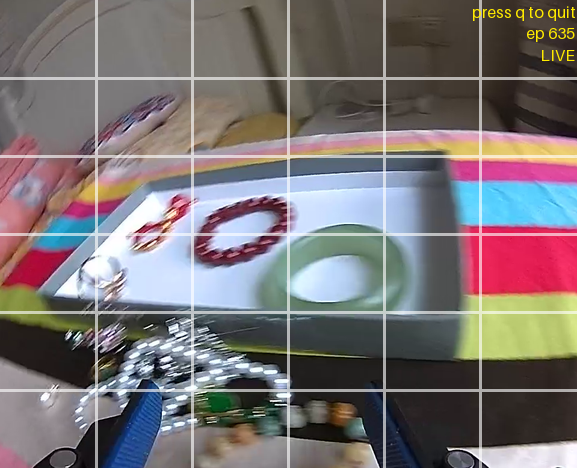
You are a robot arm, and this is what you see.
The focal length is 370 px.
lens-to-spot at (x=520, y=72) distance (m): 0.63
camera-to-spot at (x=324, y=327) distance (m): 0.16
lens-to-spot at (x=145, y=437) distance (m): 0.09
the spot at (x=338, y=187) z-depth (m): 0.30
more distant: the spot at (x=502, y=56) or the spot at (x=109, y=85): spot at (x=109, y=85)
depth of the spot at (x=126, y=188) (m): 0.47
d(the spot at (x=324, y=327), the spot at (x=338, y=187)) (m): 0.16
